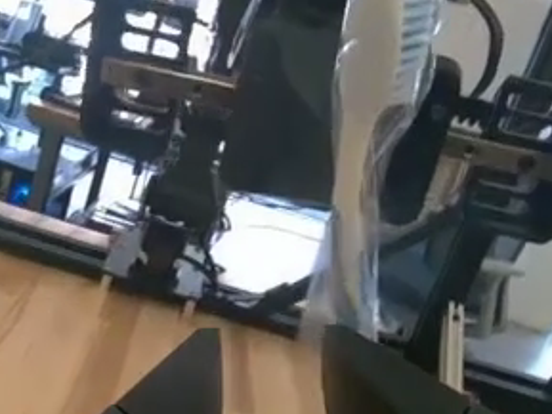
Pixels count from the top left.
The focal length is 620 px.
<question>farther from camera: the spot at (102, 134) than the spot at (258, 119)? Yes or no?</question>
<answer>Yes.</answer>
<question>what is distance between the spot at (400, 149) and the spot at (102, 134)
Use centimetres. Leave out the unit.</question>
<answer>11.2</answer>
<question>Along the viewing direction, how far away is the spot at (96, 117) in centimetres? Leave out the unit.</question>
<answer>23.4</answer>
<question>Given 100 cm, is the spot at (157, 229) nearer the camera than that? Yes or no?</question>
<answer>Yes.</answer>
